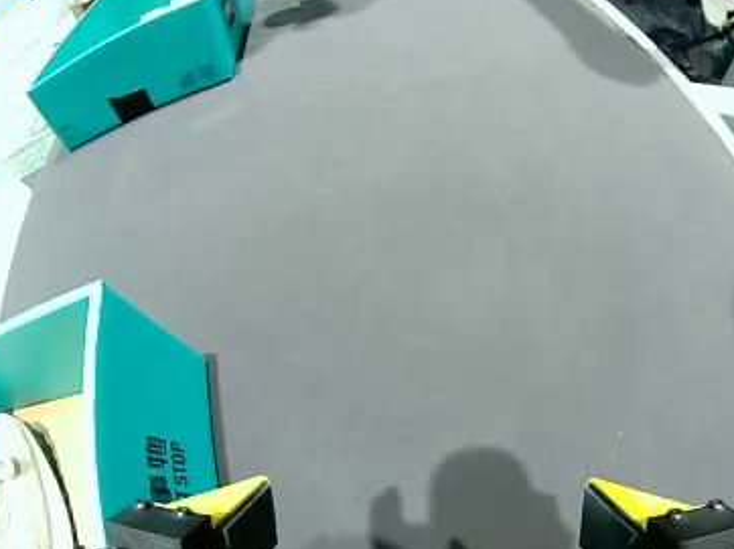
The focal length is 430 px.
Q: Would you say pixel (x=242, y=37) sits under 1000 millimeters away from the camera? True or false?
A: True.
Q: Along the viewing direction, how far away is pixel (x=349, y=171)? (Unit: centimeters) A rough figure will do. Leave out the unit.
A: 42
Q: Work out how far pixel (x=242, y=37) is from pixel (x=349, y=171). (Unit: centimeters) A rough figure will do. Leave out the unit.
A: 39
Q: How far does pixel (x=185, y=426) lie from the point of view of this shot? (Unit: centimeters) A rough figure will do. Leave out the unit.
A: 27
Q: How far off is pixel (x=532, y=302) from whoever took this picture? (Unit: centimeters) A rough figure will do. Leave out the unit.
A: 32
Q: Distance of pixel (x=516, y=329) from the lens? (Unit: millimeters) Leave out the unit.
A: 314
